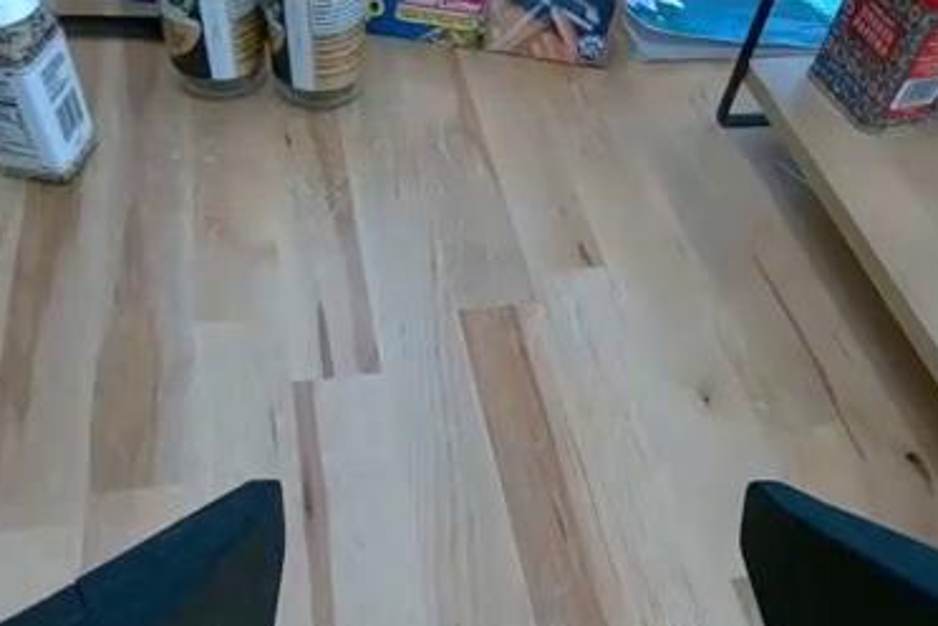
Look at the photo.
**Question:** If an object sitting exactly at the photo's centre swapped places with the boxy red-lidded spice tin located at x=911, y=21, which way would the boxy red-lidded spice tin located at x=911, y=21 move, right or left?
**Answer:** Left.

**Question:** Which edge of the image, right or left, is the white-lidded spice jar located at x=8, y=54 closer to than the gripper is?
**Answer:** Left.

